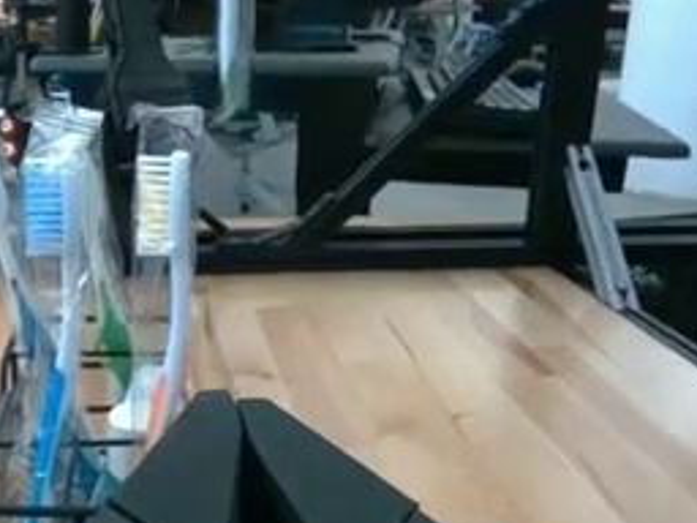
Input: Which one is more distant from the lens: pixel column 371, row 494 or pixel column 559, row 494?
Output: pixel column 559, row 494
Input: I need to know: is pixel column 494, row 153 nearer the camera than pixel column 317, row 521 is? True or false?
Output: False
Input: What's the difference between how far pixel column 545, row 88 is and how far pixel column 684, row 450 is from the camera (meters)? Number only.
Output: 0.248
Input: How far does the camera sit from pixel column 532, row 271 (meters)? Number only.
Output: 0.804
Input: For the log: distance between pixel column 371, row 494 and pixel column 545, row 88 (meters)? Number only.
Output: 0.737
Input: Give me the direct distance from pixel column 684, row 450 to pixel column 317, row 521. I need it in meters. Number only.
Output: 0.501
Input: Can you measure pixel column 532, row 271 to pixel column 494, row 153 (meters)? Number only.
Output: 0.134
